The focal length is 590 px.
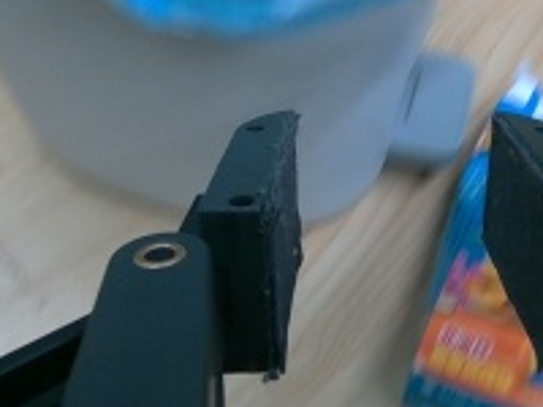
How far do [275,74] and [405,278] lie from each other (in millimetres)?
118

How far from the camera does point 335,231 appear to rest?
0.268 metres

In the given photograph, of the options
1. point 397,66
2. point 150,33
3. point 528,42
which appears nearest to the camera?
point 150,33

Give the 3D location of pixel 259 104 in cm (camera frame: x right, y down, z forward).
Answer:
(-0.3, -3.2, 19.1)

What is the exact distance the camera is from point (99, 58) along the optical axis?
7.48 inches

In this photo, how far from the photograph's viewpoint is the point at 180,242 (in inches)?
3.23

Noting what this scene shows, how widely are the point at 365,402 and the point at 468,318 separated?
2.22 inches

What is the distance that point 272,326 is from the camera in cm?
8.9

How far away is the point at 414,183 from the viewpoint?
0.282 m

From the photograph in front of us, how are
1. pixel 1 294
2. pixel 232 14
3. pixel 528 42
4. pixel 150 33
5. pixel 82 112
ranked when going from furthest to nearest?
pixel 528 42 → pixel 1 294 → pixel 82 112 → pixel 150 33 → pixel 232 14

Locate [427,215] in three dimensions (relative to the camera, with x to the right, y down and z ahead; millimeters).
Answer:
(74, 6, 271)

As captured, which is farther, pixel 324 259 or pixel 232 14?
pixel 324 259

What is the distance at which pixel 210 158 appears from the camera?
0.734ft

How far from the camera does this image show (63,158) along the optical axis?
273 mm

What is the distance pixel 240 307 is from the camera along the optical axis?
0.088 meters

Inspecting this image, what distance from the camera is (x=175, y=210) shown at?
0.274 m

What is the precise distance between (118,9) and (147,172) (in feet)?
0.304

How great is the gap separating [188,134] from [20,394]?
148mm

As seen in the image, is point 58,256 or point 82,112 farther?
point 58,256

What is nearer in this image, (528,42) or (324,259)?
(324,259)

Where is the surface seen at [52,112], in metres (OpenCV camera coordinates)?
(-0.082, -0.035, 0.237)

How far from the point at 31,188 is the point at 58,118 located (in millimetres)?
62
